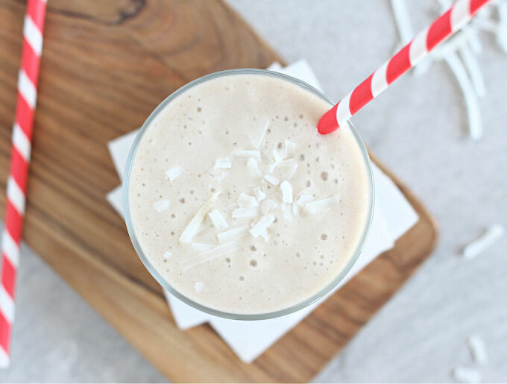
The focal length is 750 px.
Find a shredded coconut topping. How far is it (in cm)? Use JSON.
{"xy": [197, 219], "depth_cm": 23.0}
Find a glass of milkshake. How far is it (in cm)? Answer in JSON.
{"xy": [246, 194], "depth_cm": 23.0}
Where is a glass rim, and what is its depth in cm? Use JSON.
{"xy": [211, 309], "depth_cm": 23.3}
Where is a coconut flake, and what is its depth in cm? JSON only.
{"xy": [467, 95], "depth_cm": 33.9}
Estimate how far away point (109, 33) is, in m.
0.277
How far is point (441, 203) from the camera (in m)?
0.339
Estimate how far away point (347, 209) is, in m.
0.234
